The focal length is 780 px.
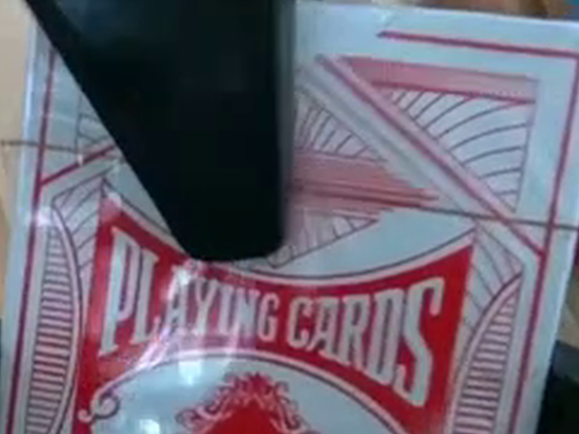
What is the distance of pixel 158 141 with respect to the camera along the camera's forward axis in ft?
0.275

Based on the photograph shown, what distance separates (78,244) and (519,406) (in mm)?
54

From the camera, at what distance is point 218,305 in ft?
0.297

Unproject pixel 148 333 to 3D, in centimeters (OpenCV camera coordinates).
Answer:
(-1.7, 1.4, 9.1)

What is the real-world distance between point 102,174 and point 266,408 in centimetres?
3.3

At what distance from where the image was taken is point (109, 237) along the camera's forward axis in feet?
0.295

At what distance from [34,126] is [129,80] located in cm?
1.5

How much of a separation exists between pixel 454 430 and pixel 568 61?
0.141ft

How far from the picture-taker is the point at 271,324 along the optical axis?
9.1 centimetres

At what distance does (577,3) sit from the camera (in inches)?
10.35

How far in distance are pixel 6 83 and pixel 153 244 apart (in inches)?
6.74

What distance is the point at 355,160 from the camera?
9.0 centimetres

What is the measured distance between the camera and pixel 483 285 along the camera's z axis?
0.303 feet

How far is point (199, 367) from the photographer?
91 millimetres

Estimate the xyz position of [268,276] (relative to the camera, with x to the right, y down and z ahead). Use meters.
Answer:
(-0.003, 0.007, 0.091)

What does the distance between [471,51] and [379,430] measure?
4.4 cm

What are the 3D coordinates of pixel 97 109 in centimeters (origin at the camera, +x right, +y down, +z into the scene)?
(-2.1, -1.2, 8.3)

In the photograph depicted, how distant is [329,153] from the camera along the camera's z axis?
3.55 inches
